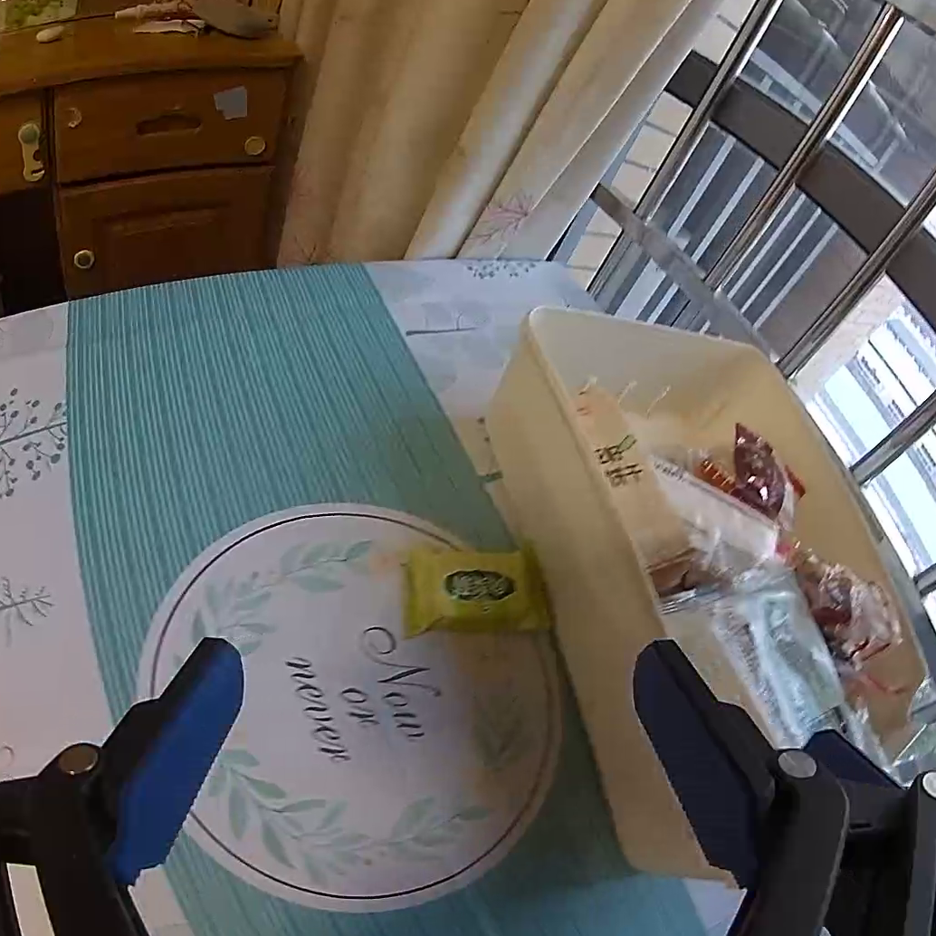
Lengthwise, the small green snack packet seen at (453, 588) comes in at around 3 in.
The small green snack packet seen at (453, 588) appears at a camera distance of 11 in.
